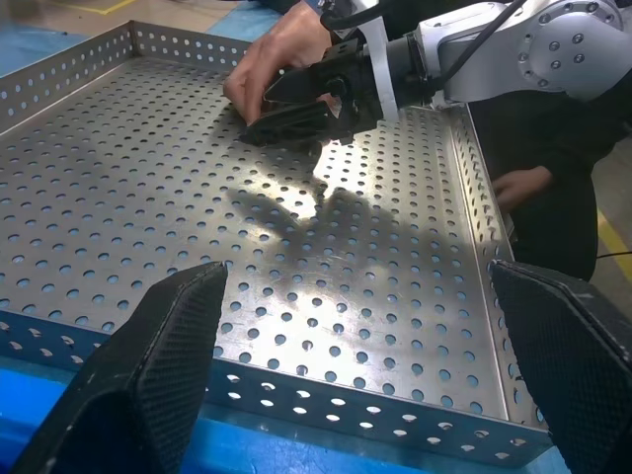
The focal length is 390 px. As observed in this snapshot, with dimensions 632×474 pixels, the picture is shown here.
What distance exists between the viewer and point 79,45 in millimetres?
398

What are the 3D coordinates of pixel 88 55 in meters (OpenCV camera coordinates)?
(-0.246, -0.200, 0.412)

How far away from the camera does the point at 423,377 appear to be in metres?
0.199

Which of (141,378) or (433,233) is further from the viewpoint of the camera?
(433,233)

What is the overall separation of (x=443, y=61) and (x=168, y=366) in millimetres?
273

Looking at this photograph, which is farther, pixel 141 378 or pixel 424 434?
pixel 424 434

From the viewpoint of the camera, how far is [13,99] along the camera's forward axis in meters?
0.332

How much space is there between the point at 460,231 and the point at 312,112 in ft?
0.476

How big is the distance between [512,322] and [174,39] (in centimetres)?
52.0

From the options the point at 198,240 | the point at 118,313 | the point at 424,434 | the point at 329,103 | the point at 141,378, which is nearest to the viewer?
the point at 141,378

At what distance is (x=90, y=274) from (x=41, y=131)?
7.55 inches

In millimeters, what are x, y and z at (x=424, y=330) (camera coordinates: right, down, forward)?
(61, 51, 221)

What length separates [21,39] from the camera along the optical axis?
0.478m

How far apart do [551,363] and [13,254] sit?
0.899 feet

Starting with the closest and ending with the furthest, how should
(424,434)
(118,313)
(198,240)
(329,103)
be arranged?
(424,434) → (118,313) → (198,240) → (329,103)

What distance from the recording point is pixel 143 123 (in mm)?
369

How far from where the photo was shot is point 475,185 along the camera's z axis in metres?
0.317

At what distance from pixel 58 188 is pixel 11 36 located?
1.190 ft

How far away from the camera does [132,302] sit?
0.694ft

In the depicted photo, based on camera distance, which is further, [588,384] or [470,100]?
[470,100]

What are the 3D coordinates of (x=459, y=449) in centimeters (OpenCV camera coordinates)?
(6.5, 9.5, 17.4)

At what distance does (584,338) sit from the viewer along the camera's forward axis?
0.067 metres

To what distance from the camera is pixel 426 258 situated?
26.7cm
